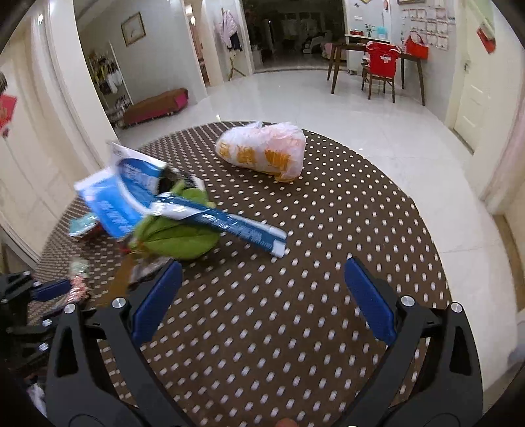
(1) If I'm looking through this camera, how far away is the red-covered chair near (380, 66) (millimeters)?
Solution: around 1742 mm
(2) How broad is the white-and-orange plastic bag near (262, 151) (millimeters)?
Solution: around 48 mm
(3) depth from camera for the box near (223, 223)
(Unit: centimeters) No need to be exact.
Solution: around 13 cm
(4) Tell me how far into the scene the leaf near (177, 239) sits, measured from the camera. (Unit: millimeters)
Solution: around 136 mm
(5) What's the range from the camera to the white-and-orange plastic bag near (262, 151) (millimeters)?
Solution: around 181 mm
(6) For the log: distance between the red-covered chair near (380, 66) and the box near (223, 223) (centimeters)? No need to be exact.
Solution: around 275 cm
